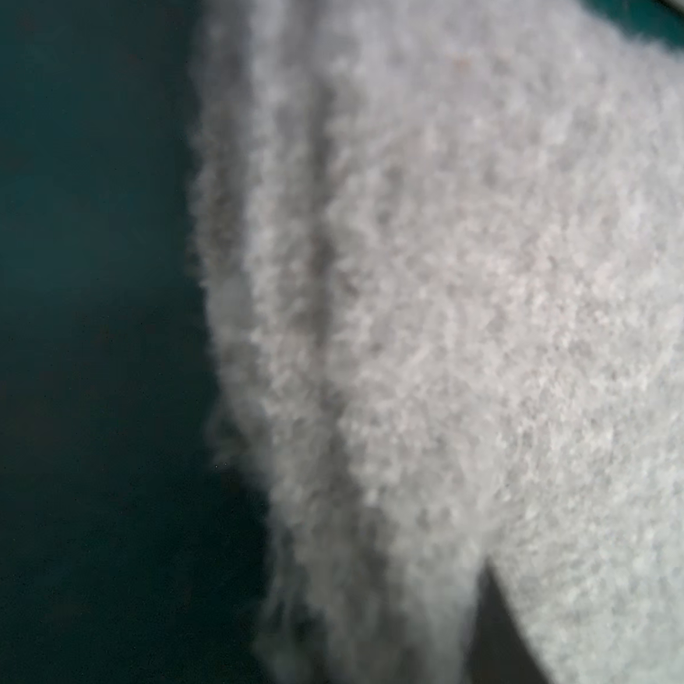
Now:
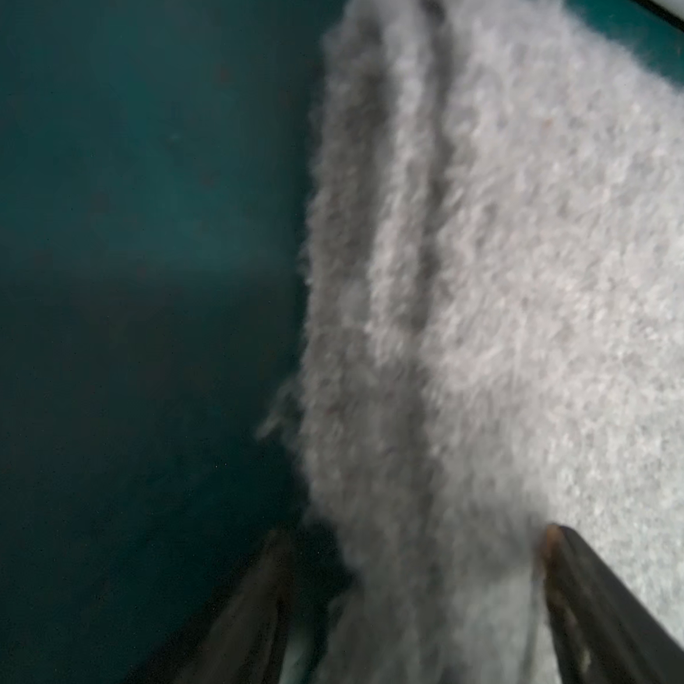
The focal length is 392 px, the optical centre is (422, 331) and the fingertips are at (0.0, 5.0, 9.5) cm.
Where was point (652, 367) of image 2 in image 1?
[602, 355]
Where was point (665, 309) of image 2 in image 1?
[617, 289]
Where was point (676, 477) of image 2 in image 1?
[630, 470]
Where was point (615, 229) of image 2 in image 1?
[554, 199]
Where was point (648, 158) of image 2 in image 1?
[592, 115]
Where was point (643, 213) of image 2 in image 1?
[587, 180]
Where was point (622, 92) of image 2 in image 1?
[560, 34]
